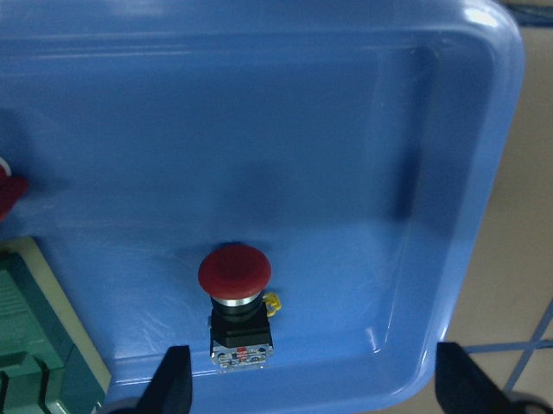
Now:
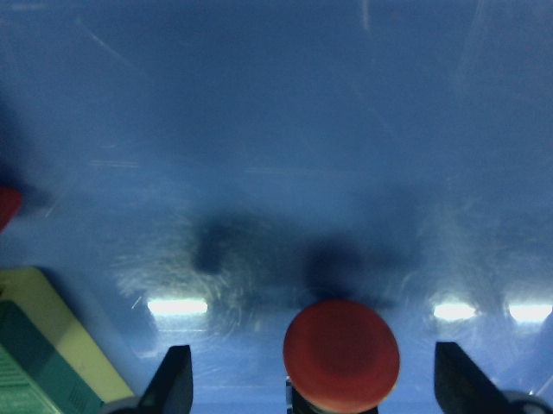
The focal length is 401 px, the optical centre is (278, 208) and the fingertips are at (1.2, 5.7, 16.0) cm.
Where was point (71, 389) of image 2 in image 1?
[53, 325]
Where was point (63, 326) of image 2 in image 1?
[46, 279]
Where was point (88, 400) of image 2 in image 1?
[64, 338]
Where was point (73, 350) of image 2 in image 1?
[53, 297]
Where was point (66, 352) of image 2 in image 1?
[49, 297]
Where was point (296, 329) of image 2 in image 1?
[206, 261]
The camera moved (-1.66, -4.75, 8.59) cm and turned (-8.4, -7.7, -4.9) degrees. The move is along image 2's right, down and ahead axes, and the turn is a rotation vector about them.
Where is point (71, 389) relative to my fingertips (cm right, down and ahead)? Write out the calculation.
Match in image 1: (53, 325)
Lens distortion: small
Corrected for the turn = (53, 325) rotated by (8.4, 7.7, 4.9) degrees = (118, 243)
Shift in y = 243 − 389 = -146 px
Pixels from centre = 243 − 208 = 35 px
Depth = (focal length × move down − pixels from centre × move ahead) ÷ shift = (401 × (-4.75) − 35 × 8.59) ÷ (-146) = (-1904.75 − 300.65) ÷ (-146) = -2205.4 ÷ (-146) = 15.1 cm
Right of the camera = (x − centre x) × depth ÷ focal length = (71 − 278) × 15.1 ÷ 401 = -7.8 cm
Down from the camera = (y − centre y) × depth ÷ focal length = (389 − 208) × 15.1 ÷ 401 = 6.8 cm
Offset = (right, down, depth) − fingertips = (-7.8, 6.8, 15.1) − (1.2, 5.7, 16.0) = (-9.0, 1.1, -0.9) cm
Between the fingers? no
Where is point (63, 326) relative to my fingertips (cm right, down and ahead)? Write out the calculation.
Match in image 1: (46, 279)
Lens distortion: small
Corrected for the turn = (46, 279) rotated by (8.4, 7.7, 4.9) degrees = (113, 201)
Shift in y = 201 − 326 = -125 px
Pixels from centre = 201 − 208 = -7 px
Depth = (focal length × move down − pixels from centre × move ahead) ÷ shift = (401 × (-4.75) − (-7) × 8.59) ÷ (-125) = (-1904.75 − (-60.13)) ÷ (-125) = -1844.62 ÷ (-125) = 14.8 cm
Right of the camera = (x − centre x) × depth ÷ focal length = (63 − 278) × 14.8 ÷ 401 = -7.9 cm
Down from the camera = (y − centre y) × depth ÷ focal length = (326 − 208) × 14.8 ÷ 401 = 4.4 cm
Offset = (right, down, depth) − fingertips = (-7.9, 4.4, 14.8) − (1.2, 5.7, 16.0) = (-9.1, -1.3, -1.2) cm
Between the fingers? no
